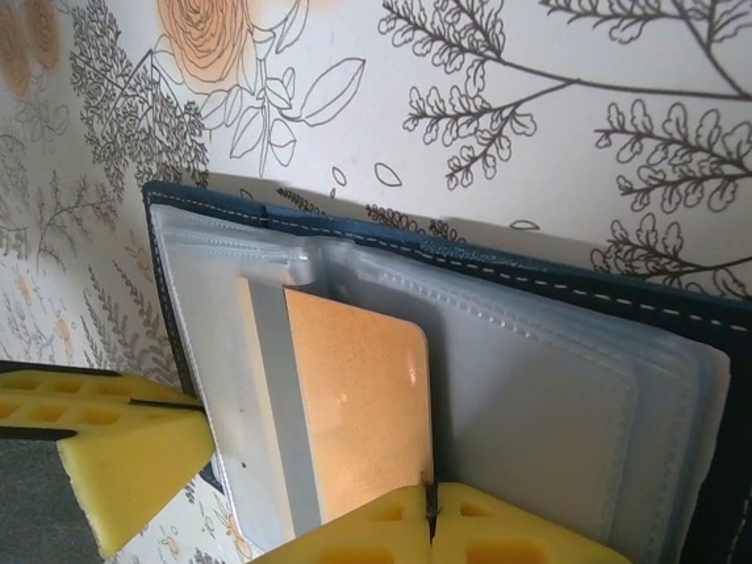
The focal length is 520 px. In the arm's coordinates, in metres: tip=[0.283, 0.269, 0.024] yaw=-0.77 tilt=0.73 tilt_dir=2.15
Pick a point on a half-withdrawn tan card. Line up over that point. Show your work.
Half-withdrawn tan card: at (355, 395)
Where the gripper would land: (452, 494)
Offset right in the image ≈ -0.019 m
Offset up in the image ≈ 0.018 m
Image right, in the arm's axes = (cos(yaw), sin(yaw)) = (cos(-0.77), sin(-0.77)) = (0.718, -0.696)
Image up, in the arm's axes = (-sin(yaw), cos(yaw)) = (0.696, 0.718)
Move = offset right × image right + offset up × image up = -0.019 × (0.718, -0.696) + 0.018 × (0.696, 0.718) = (-0.001, 0.026) m
Goal = tip + move = (0.283, 0.269) + (-0.001, 0.026) = (0.282, 0.295) m
Distance to move = √((-0.001)² + 0.026²) = 0.026 m
Lined up already (within 0.02 m)? 0.026 ≥ 0.02, so no
